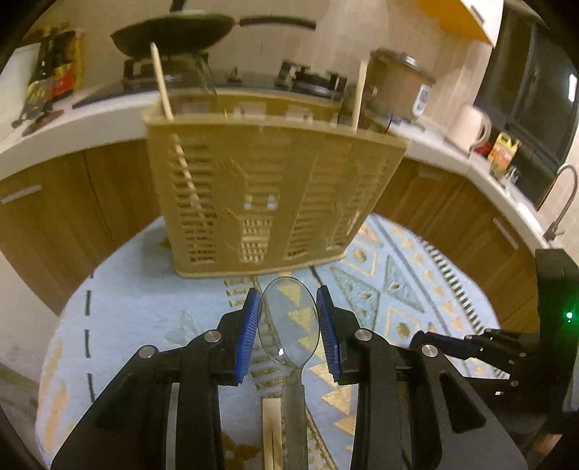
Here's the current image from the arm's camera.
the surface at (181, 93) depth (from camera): 120 millimetres.
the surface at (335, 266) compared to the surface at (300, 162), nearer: The surface at (300, 162).
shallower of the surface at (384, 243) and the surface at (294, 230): The surface at (294, 230).
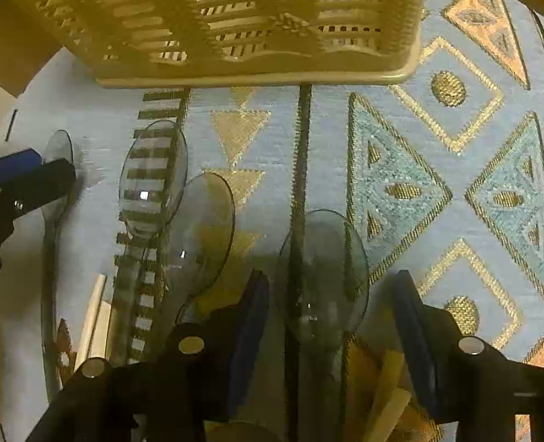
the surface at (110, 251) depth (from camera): 153 millimetres.
